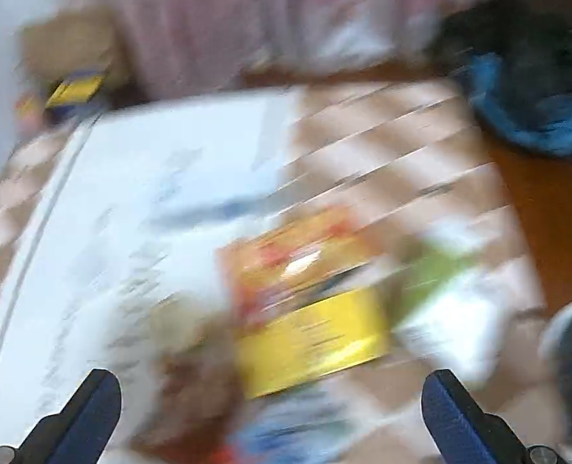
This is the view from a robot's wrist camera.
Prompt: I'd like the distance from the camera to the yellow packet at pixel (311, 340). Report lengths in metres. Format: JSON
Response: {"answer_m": 0.267}

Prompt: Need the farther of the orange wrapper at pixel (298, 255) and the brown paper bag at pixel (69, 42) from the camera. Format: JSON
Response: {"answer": "brown paper bag"}

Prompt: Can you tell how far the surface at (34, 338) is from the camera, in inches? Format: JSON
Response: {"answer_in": 11.3}

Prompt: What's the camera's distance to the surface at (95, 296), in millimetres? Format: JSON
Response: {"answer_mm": 307}

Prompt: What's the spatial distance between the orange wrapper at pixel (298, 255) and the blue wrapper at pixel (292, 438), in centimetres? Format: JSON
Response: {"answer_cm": 13.4}

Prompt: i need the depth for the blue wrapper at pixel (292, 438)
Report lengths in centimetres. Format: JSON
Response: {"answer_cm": 24.4}

